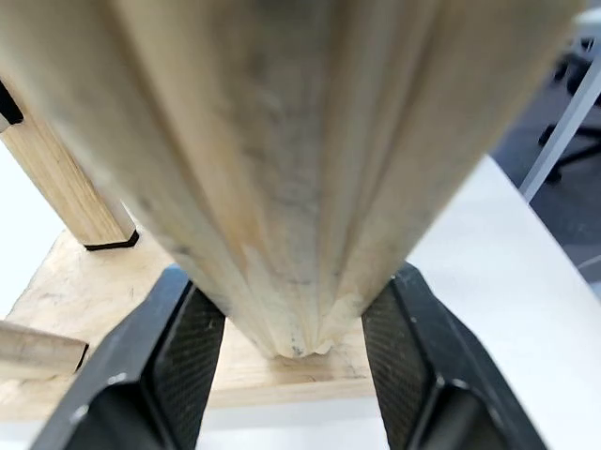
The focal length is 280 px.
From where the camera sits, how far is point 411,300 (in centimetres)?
6.2

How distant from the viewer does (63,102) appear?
3.7 cm

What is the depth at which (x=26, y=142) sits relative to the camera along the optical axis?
0.143m

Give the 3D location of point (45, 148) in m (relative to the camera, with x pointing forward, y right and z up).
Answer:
(0.146, -0.131, 0.047)

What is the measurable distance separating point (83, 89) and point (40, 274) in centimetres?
20.4

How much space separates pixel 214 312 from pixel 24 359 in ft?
0.388

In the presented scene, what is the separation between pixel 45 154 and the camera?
0.487 ft

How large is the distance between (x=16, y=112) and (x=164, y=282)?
0.460ft

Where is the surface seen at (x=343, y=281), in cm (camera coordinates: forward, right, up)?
(6.5, 1.0, -1.0)

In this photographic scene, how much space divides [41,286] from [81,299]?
0.034m

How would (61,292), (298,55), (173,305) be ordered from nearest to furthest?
(298,55)
(173,305)
(61,292)

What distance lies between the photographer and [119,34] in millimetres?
33

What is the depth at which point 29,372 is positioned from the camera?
0.131m

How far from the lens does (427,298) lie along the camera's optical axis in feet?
0.206

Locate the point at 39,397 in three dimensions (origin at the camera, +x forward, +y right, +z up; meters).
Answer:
(0.139, -0.129, -0.078)

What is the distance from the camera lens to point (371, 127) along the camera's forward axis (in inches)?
1.65

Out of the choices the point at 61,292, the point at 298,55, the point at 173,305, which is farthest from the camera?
the point at 61,292

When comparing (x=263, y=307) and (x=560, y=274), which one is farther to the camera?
(x=560, y=274)

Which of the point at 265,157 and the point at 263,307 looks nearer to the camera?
the point at 265,157

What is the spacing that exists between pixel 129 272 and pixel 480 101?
0.616 feet

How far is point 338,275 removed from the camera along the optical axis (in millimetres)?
63

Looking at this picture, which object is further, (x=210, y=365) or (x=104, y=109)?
(x=210, y=365)
